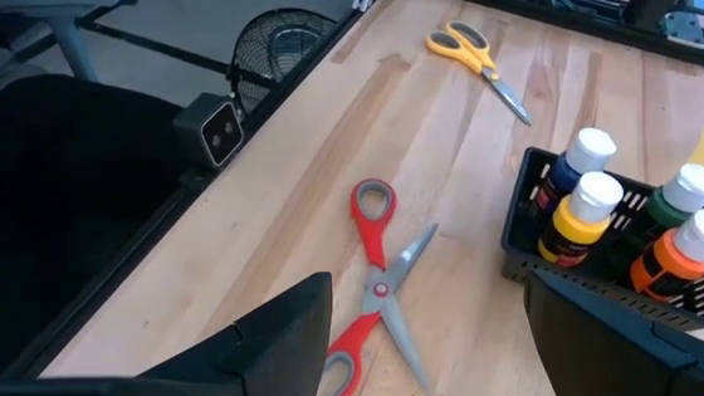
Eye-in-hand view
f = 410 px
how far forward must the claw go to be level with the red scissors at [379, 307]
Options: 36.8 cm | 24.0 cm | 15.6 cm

15.6 cm

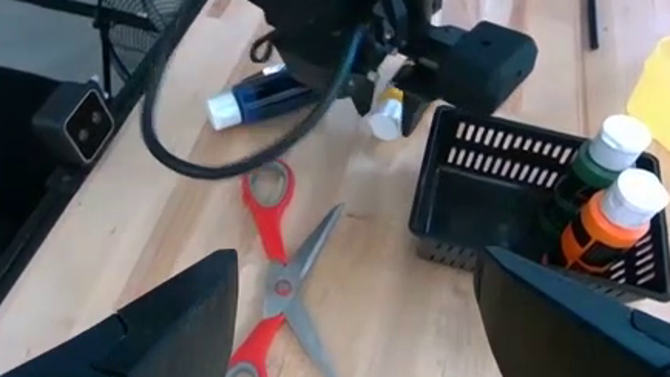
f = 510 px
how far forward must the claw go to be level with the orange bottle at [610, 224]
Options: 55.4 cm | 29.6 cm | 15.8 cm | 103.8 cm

15.8 cm

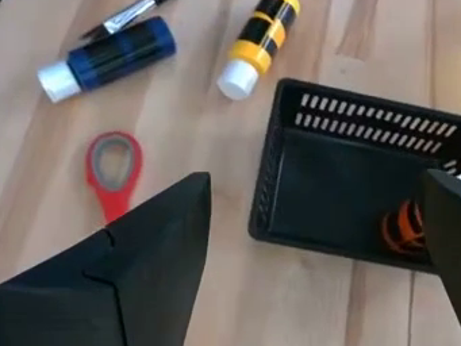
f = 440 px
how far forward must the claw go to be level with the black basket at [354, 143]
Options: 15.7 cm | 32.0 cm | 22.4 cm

22.4 cm

